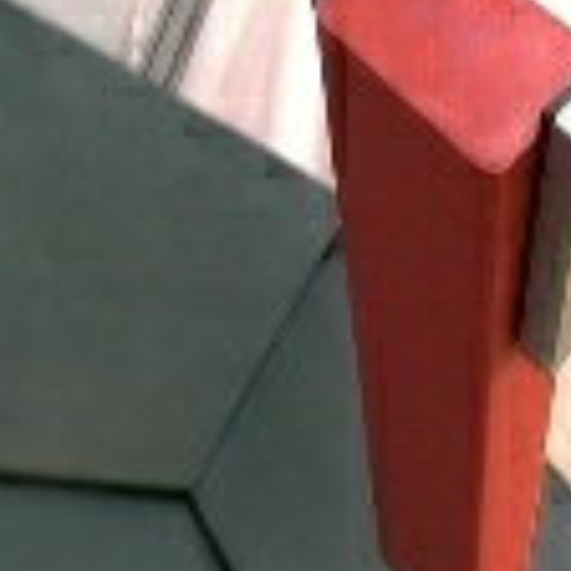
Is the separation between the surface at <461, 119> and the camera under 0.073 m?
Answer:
no
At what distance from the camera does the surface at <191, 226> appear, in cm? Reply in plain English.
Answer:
Looking through the camera, the surface at <191, 226> is about 57.2 cm away.
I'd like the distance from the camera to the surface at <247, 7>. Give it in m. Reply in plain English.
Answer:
The surface at <247, 7> is at a depth of 0.968 m.
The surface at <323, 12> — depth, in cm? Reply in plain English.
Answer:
The distance between the lens and the surface at <323, 12> is 12.8 cm.
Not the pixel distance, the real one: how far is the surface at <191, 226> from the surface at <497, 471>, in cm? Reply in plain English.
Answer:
Measured in 3D, the distance from the surface at <191, 226> to the surface at <497, 471> is 43.7 cm.
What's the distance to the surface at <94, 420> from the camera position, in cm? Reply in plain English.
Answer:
The depth of the surface at <94, 420> is 50.4 cm.
